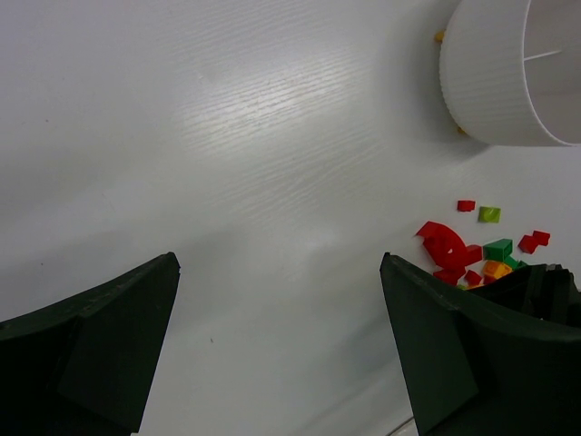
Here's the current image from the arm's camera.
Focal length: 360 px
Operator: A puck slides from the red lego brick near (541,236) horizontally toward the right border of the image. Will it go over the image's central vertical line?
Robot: no
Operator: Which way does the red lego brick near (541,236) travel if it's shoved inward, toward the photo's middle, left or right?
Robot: left
